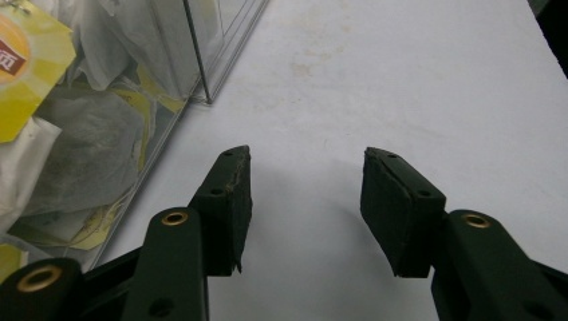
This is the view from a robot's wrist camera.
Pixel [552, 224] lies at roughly 116 mm from the camera.
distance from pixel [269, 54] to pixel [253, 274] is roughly 121 mm
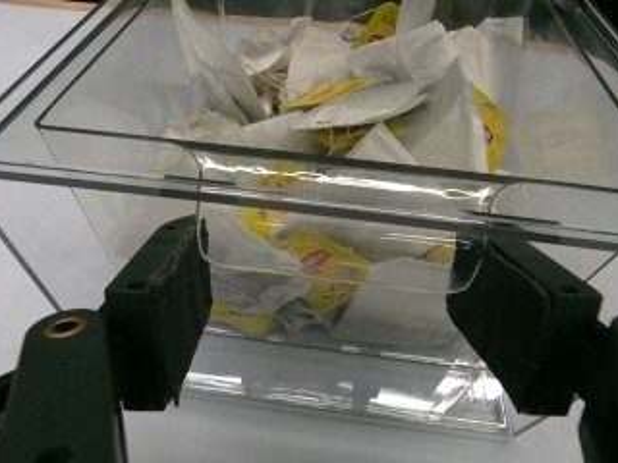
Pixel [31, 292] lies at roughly 182 mm from the camera.
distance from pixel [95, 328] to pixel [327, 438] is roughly 114 mm
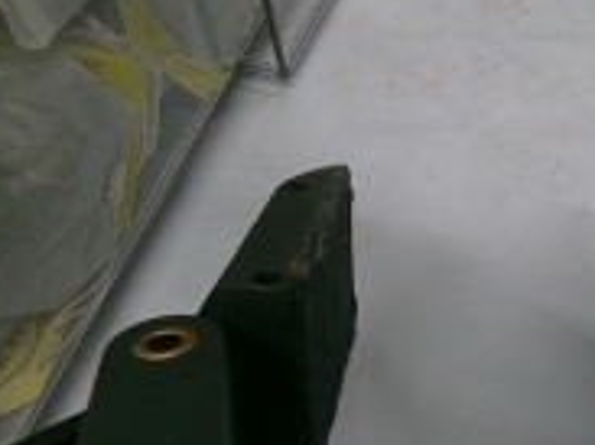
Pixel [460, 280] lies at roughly 120 mm from the camera.
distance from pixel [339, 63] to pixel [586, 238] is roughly 65 mm
